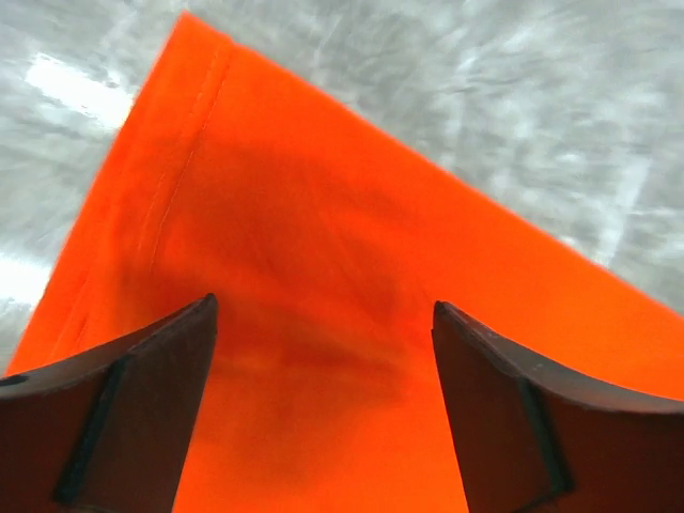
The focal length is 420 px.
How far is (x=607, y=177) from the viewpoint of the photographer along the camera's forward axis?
0.229 meters

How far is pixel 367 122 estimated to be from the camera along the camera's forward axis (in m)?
0.175

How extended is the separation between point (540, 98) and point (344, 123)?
103 millimetres

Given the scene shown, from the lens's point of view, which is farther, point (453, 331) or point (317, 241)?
point (317, 241)

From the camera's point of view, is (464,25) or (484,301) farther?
(484,301)

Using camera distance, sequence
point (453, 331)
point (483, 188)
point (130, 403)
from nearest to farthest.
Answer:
point (130, 403), point (453, 331), point (483, 188)

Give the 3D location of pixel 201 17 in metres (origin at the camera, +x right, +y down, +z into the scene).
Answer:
(-0.049, -0.086, 0.147)

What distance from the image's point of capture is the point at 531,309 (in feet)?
0.744

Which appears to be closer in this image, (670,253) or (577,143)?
(577,143)

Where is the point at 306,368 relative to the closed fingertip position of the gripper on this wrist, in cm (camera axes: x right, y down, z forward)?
(-0.9, 3.1, 3.6)

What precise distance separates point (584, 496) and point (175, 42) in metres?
0.169

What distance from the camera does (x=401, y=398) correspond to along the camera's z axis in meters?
0.206

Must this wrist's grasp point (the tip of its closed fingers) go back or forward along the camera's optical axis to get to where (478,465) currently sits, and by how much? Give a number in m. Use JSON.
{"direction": "back", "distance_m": 0.049}

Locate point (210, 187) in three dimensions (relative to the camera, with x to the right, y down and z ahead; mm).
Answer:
(-50, -27, 159)

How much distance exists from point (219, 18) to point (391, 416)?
0.613ft

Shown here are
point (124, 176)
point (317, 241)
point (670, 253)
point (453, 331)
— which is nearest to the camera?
point (453, 331)

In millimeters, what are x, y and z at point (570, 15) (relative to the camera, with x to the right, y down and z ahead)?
(110, -117, 198)

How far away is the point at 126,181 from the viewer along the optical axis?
0.491 ft

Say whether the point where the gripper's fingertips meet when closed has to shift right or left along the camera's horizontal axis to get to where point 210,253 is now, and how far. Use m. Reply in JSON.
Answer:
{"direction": "left", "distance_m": 0.045}

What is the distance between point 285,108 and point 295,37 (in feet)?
0.086

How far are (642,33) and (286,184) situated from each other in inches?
8.04

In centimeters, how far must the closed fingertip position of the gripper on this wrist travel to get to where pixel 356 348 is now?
5.0

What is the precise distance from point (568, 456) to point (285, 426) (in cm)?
14.6

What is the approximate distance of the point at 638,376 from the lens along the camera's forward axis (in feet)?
0.885

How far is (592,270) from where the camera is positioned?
24.0 cm

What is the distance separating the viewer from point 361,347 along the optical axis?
19.2 cm

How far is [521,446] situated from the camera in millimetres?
78
